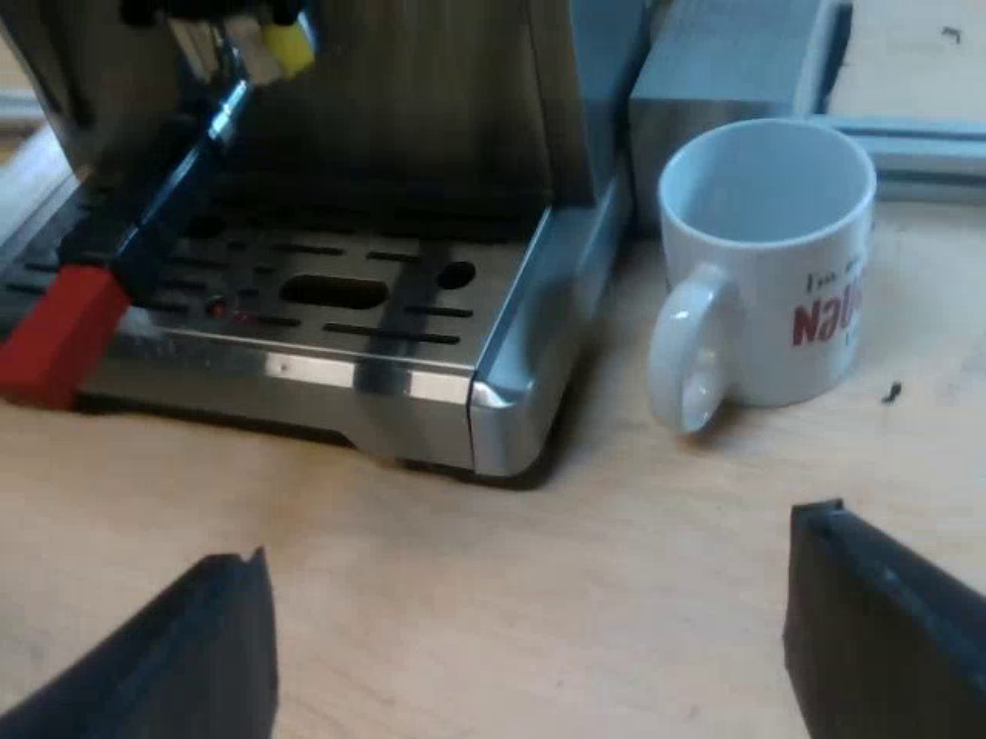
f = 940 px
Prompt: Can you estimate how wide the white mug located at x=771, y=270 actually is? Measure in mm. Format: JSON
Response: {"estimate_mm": 76}

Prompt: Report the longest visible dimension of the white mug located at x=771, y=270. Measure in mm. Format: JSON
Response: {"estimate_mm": 120}

